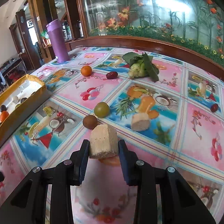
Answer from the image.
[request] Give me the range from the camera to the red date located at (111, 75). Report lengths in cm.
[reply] Roughly 25.4cm
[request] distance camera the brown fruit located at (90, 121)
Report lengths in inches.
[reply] Roughly 6.0in
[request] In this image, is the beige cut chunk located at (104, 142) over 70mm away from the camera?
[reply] Yes
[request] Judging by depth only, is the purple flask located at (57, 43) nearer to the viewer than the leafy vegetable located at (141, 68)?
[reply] No
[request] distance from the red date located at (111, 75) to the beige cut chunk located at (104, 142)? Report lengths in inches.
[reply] Roughly 7.7in
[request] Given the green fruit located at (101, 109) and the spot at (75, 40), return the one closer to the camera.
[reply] The green fruit located at (101, 109)
